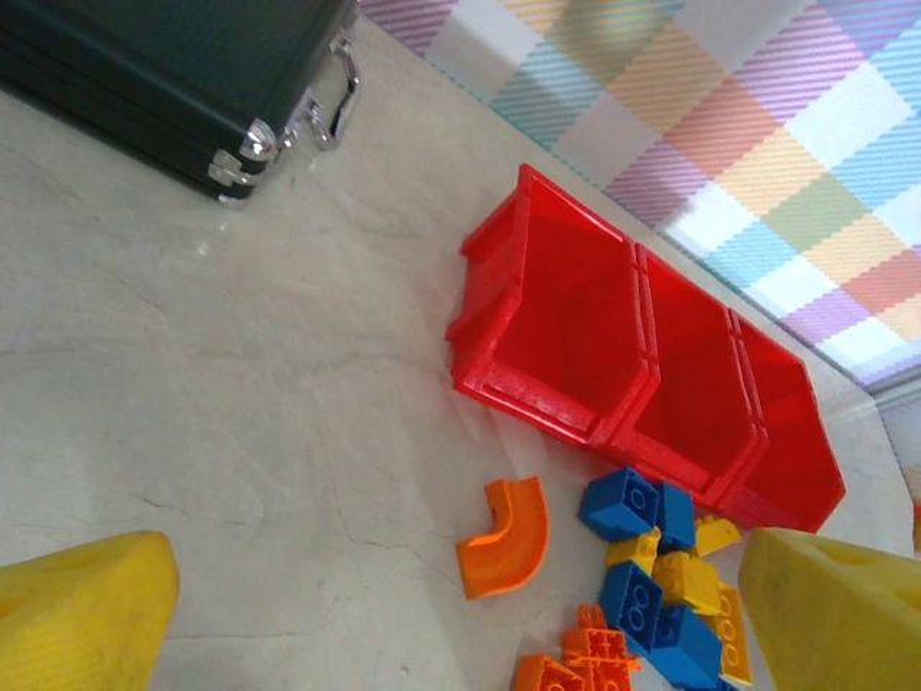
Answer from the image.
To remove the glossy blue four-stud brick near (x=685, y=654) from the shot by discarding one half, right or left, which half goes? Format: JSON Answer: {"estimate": "right"}
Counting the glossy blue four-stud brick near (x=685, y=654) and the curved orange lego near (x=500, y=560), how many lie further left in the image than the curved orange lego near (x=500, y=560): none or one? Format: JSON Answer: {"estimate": "none"}
